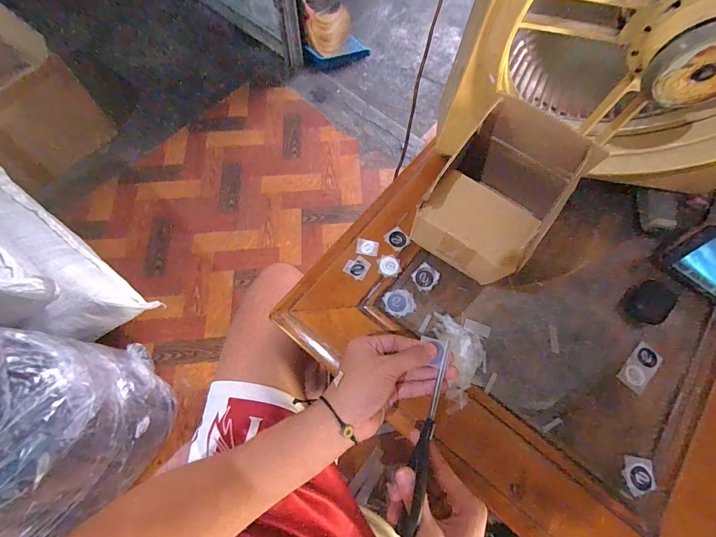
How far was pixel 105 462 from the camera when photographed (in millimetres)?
695

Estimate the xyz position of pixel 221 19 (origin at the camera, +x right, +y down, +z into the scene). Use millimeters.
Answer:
(-577, -1049, 1468)

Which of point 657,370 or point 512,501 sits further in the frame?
point 657,370

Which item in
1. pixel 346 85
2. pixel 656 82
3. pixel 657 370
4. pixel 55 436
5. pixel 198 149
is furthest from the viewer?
pixel 346 85

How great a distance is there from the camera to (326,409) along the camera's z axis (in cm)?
32.9

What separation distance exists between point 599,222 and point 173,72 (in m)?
1.563

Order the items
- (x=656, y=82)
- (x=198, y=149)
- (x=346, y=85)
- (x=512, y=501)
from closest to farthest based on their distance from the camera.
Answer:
(x=656, y=82), (x=512, y=501), (x=198, y=149), (x=346, y=85)

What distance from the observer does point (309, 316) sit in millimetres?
451

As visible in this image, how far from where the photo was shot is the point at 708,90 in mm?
328

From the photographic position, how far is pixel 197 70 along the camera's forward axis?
4.626 feet

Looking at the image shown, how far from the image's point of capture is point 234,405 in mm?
440

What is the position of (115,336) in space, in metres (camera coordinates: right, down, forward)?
(-0.668, 0.187, 0.958)

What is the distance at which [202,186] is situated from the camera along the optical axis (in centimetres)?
122.1

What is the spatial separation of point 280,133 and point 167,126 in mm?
423

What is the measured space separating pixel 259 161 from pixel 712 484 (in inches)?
51.31

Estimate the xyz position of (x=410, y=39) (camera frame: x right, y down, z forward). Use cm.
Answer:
(23.4, -102.0, 155.0)

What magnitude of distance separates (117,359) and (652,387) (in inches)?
39.55

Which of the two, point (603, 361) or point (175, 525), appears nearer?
point (175, 525)

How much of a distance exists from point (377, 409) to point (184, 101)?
1446 millimetres

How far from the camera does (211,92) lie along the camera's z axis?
1.372m

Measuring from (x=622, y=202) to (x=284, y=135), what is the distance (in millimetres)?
1111

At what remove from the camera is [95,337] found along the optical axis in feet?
2.996

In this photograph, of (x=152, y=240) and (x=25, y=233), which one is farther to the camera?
(x=152, y=240)
